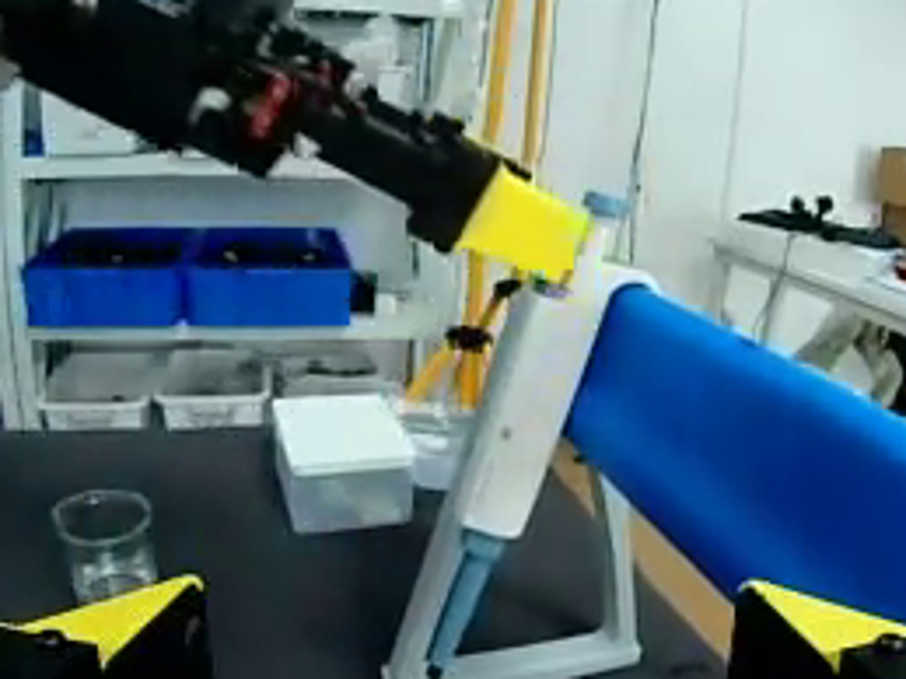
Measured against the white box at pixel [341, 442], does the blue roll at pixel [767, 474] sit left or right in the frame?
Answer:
Right.
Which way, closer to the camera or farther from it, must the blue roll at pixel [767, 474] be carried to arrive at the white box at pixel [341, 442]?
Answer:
Farther.
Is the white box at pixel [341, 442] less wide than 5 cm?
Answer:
No.
